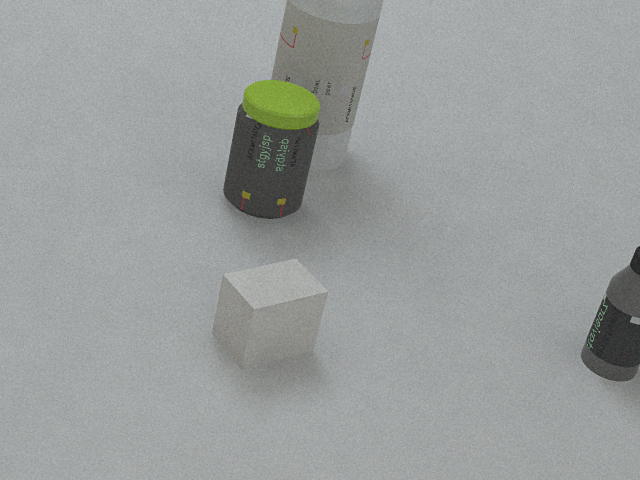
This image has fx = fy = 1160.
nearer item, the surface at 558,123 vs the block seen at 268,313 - The block seen at 268,313
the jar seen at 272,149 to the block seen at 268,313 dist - 0.20 m
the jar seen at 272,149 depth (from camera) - 0.99 m
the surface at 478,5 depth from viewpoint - 1.61 m
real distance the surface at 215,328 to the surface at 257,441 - 0.11 m
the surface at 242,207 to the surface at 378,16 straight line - 0.22 m
